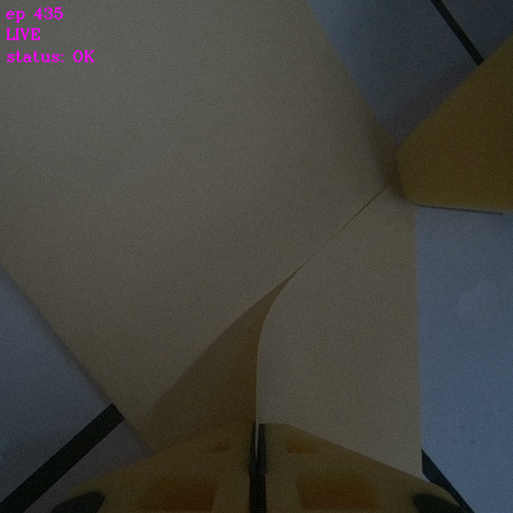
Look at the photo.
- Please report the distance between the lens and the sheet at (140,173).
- Approximately 97 millimeters
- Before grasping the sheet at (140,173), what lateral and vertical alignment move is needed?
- 25 millimeters left and 49 millimeters up
